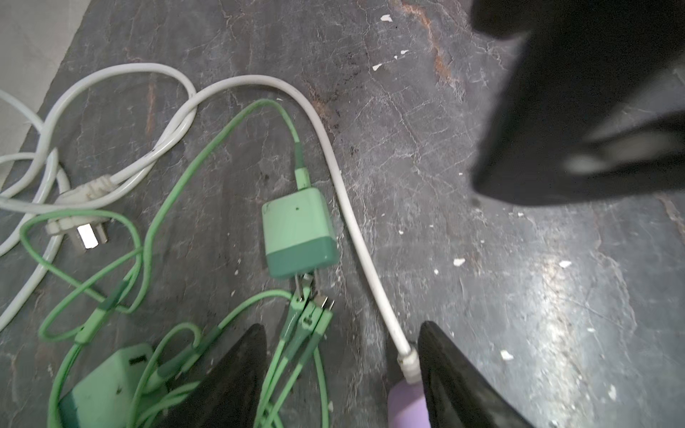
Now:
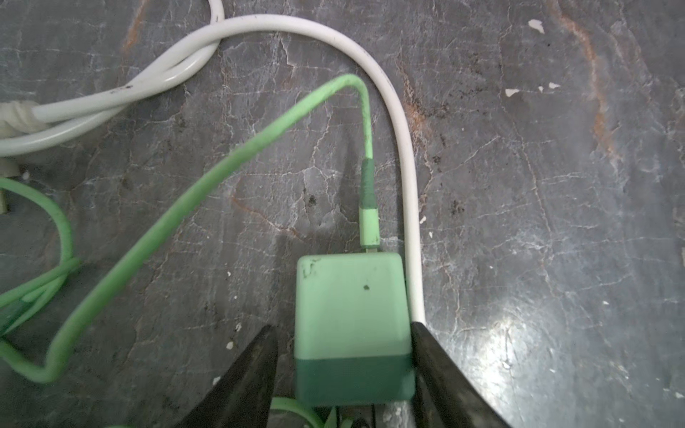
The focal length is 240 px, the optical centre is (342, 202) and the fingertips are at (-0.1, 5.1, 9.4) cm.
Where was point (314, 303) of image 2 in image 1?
[270, 224]
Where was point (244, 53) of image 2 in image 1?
[212, 108]
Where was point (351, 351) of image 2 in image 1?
[294, 242]
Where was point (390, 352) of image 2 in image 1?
[315, 237]
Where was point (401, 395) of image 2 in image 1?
[326, 259]
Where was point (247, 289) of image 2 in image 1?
[239, 239]
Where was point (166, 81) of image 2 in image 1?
[172, 140]
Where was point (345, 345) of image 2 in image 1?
[290, 240]
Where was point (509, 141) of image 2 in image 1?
[380, 98]
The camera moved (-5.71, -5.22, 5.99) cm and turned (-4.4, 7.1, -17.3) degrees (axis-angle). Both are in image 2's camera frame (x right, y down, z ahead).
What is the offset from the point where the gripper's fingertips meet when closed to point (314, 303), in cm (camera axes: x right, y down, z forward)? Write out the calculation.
Match in image 1: (270, 224)
Lens distortion: small
Corrected for the turn = (270, 224) rotated by (4.4, -7.1, 17.3) degrees = (236, 178)
Shift in y = 178 − 303 = -125 px
Pixels from centre = 178 − 202 = -24 px
Depth = (focal length × move down − pixels from centre × move ahead) ÷ shift = (240 × (-5.22) − (-24) × 5.99) ÷ (-125) = (-1252.8 − (-143.76)) ÷ (-125) = -1109.04 ÷ (-125) = 8.9 cm
Right of the camera ≈ -1.0 cm
Down from the camera ≈ 3.5 cm
Offset = (right, down, depth) − fingertips = (-1.0, 3.5, 8.9) − (-0.1, 5.1, 9.4) = (-0.9, -1.6, -0.5) cm
Would the fingertips close on that exact spot? maybe
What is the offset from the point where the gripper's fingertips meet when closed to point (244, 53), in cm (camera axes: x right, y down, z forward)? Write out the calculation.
Match in image 1: (212, 108)
Lens distortion: small, but non-square pixels can throw off triangulation
Estimated depth ≈ 13.6 cm
Right of the camera ≈ -5.5 cm
Down from the camera ≈ -7.9 cm
Offset = (right, down, depth) − fingertips = (-5.5, -7.9, 13.6) − (-0.1, 5.1, 9.4) = (-5.4, -13.0, 4.2) cm
Would the fingertips close on that exact spot? no
